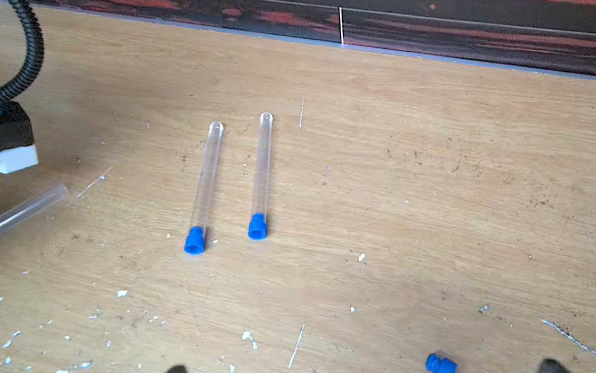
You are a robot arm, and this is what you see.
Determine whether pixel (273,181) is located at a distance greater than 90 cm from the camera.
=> no
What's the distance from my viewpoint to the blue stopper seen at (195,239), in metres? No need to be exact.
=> 0.35 m or so.
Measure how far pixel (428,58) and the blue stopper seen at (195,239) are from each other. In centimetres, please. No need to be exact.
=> approx 38 cm
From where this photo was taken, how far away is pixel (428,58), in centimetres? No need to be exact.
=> Estimated at 49 cm.
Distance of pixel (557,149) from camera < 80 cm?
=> yes
